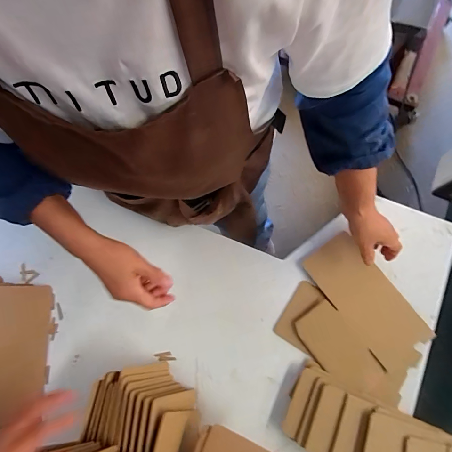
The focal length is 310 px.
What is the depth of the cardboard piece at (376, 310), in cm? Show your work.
Opposite edges: (315, 249), (412, 364)
True size ≈ 27.2 cm
Apparent size = sqrt((412 - 315)^2 + (364 - 249)^2) = 150 px
Distance = focal length * true size / apparent size = 310 * 27.2 / 150 = 56.2 cm
